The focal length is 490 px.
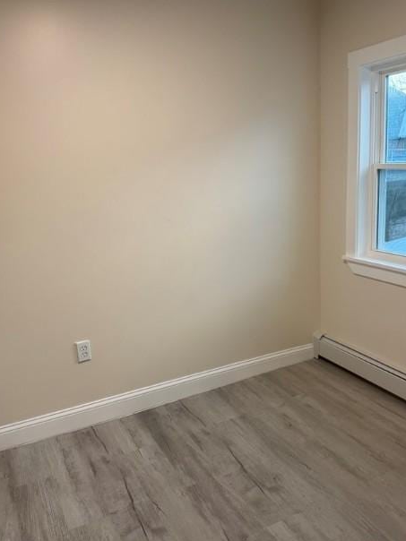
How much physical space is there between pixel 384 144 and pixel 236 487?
2.11m

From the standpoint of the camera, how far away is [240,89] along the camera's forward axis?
2.94 metres

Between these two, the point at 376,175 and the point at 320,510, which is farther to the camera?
the point at 376,175

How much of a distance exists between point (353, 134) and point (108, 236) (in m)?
1.59

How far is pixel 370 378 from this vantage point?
304 cm

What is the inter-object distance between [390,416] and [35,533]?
6.17 feet

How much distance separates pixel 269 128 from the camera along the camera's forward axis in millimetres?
3071

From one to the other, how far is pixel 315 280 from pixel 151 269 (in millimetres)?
1241

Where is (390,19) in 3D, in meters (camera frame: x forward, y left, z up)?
(2.64, -1.00, 1.35)

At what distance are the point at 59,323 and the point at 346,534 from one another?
5.66ft

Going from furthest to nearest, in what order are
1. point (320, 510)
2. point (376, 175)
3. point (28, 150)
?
point (376, 175), point (28, 150), point (320, 510)

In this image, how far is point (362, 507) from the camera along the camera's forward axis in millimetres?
2025

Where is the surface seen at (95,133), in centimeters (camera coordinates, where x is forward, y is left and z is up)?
(259, 56, 71)

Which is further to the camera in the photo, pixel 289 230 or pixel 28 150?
pixel 289 230

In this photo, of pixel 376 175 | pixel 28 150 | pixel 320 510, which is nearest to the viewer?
pixel 320 510

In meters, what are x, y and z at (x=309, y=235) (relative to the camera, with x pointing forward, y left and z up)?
(3.36, -0.73, 0.24)

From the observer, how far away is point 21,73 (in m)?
2.40

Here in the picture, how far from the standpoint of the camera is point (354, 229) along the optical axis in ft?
10.1

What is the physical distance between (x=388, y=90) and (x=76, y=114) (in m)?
1.78

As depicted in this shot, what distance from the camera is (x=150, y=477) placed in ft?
7.59

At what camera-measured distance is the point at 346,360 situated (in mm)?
3231

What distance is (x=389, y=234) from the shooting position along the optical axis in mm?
2979

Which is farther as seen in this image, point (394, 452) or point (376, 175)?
point (376, 175)
